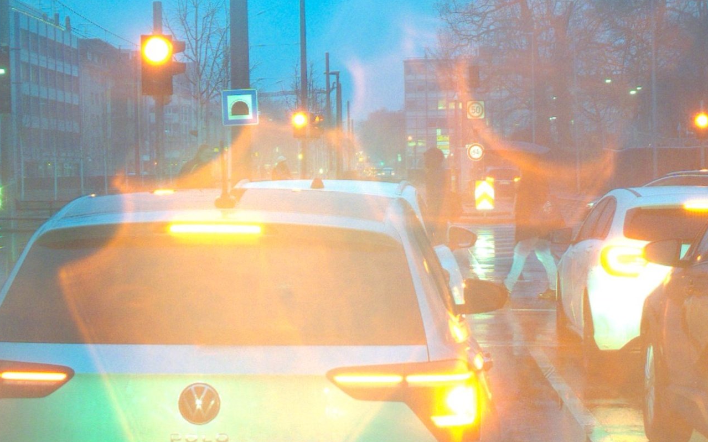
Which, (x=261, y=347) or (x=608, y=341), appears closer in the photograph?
(x=261, y=347)

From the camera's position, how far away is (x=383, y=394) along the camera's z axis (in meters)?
5.20

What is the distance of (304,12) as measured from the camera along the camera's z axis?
31.7 metres

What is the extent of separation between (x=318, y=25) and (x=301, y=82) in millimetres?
990

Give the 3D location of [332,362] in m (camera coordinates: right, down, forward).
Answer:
(-0.06, 0.38, 5.18)

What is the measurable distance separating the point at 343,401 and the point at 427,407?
0.83 ft

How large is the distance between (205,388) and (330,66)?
2689cm

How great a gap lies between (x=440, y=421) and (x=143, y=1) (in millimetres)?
26974

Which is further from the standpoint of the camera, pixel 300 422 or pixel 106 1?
pixel 106 1

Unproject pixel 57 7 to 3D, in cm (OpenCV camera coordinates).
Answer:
(-491, -351, 3152)

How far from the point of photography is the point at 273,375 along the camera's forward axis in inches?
203

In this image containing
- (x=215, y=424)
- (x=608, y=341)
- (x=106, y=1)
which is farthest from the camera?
(x=106, y=1)

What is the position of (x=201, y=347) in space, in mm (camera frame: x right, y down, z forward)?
(-415, 341, 5188)

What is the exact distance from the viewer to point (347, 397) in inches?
204

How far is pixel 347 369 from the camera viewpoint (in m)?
5.18

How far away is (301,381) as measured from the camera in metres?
5.17

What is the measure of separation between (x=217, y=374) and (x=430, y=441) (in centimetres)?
61

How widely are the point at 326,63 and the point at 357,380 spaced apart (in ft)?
87.9

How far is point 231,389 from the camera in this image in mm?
5162

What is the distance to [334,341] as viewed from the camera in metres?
5.18

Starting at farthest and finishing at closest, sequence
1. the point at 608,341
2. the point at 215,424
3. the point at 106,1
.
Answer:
1. the point at 106,1
2. the point at 608,341
3. the point at 215,424

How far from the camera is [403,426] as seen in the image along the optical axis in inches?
204

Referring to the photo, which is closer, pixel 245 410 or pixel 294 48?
pixel 245 410
